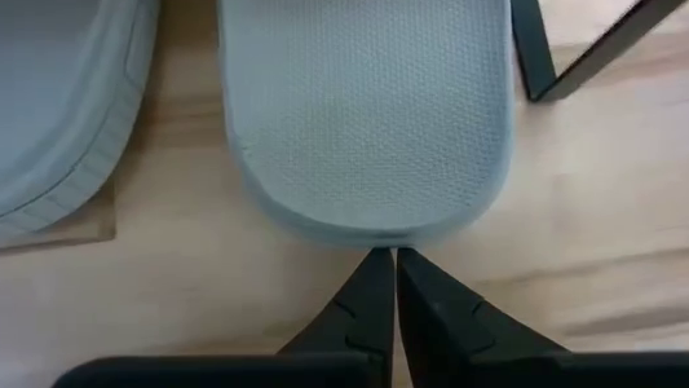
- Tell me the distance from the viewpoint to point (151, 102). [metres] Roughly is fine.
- 0.14 m.
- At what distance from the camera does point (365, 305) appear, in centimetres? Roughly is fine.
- 7 cm.
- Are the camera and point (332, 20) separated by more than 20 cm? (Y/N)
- N.
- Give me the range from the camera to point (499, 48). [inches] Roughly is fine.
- 4 in.
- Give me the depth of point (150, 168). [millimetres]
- 132 mm.
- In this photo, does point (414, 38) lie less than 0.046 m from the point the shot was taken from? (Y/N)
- N.
